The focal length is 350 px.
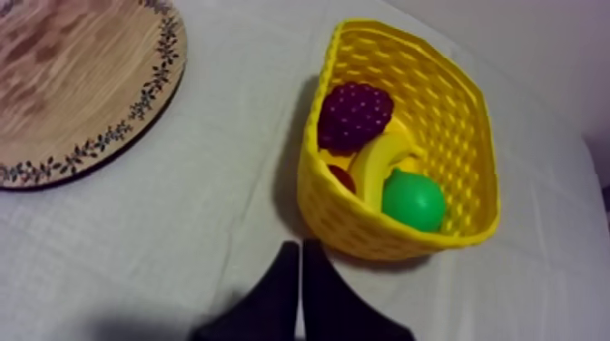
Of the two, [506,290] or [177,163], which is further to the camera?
[506,290]

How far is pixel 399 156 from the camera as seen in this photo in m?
0.367

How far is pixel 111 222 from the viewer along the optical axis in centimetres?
25.1

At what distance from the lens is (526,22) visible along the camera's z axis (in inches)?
20.21

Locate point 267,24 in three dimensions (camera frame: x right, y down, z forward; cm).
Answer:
(-6.1, -18.8, 42.1)

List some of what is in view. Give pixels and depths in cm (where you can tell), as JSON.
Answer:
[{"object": "banana", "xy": [385, 160], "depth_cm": 33.7}, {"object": "yellow basket", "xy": [457, 109], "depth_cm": 36.6}, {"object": "small red fruit", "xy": [342, 177]}, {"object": "green pear", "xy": [414, 199], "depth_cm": 30.3}]

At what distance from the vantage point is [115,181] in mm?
267

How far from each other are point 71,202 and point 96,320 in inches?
3.95

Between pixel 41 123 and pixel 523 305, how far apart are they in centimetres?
56.9

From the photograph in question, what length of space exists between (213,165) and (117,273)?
12.9cm

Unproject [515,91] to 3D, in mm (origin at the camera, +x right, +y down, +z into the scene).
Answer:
(390, -157, 594)

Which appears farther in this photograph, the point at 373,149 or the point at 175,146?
the point at 373,149

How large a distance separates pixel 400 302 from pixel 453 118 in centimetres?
20.7

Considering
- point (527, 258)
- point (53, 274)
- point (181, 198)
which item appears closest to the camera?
point (53, 274)

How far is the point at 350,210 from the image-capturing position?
22.8 centimetres

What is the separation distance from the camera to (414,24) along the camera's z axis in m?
0.553

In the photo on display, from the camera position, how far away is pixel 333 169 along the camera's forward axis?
1.044ft

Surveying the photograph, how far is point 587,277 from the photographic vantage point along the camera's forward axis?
441 mm
